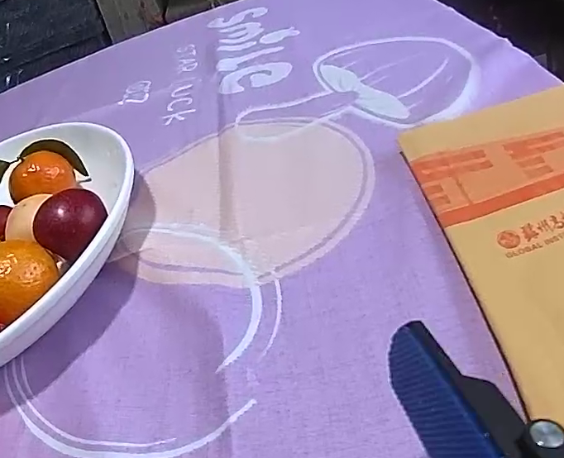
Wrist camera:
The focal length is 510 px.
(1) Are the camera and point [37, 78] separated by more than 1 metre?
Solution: no
